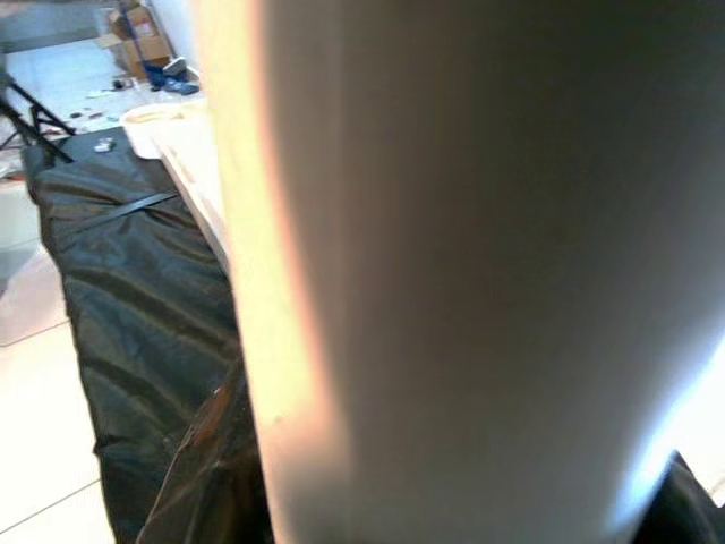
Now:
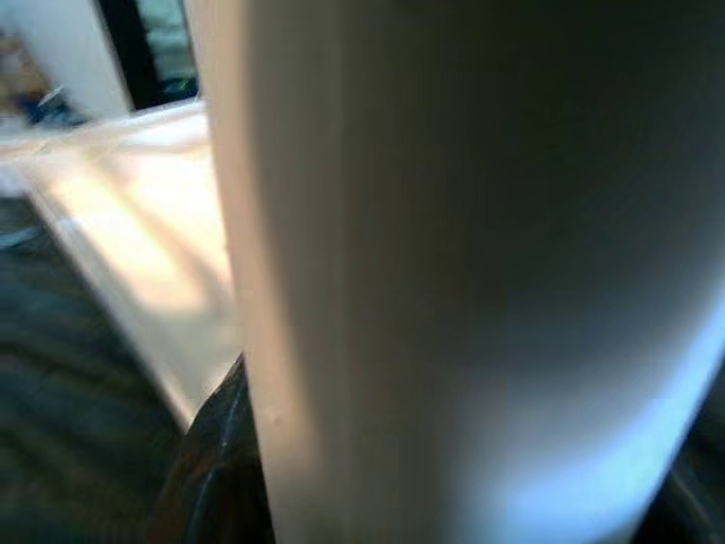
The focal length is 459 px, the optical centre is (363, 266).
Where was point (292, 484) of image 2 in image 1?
moved
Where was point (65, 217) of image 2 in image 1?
[195, 180]
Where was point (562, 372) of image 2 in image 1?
out of view
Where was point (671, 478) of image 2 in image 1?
on the gripper
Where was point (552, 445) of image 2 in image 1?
out of view
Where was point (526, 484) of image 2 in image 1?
out of view
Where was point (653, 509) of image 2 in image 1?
on the gripper
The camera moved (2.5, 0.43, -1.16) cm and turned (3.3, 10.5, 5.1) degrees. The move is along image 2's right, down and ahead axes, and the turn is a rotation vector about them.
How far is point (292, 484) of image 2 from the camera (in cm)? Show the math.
In image 1: it moved, so can't triangulate
Depth by eye ≈ 6.1 cm
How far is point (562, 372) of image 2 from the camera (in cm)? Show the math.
In image 1: out of view, so can't triangulate
Depth by eye ≈ 5.4 cm
